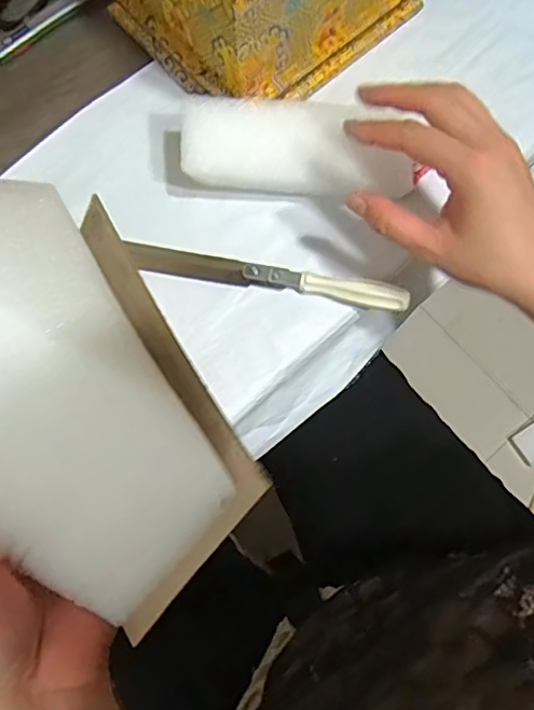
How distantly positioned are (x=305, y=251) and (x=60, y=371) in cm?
26.6

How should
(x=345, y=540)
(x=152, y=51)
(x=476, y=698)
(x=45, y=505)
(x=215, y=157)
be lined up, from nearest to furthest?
(x=476, y=698) < (x=45, y=505) < (x=215, y=157) < (x=152, y=51) < (x=345, y=540)

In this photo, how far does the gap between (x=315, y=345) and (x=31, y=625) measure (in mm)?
250

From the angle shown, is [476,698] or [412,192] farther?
[412,192]

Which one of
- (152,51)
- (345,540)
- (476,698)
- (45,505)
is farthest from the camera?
(345,540)

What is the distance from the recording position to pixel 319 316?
1.467ft

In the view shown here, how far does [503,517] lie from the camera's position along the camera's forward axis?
0.545 meters

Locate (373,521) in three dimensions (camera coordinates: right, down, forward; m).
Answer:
(0.102, 0.160, 0.576)

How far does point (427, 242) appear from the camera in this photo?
13.87 inches

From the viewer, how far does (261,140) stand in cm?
42.8

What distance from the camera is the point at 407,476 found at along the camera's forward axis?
0.573 m

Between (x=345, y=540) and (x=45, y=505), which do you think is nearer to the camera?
(x=45, y=505)

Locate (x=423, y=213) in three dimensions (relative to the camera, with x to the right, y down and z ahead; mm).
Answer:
(120, -108, 459)

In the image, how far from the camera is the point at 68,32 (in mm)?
504

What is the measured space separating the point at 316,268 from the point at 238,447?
0.821 feet

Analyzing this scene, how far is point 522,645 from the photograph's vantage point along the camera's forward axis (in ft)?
0.840

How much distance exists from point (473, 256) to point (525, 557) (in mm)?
165

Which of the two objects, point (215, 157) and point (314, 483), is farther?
point (314, 483)

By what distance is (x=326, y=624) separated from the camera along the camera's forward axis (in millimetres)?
411

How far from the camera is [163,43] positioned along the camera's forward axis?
47.8cm

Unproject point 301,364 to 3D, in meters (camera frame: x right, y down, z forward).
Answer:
(0.026, 0.007, 0.446)

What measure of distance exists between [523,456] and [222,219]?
0.876 meters

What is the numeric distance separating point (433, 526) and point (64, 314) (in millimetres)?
440
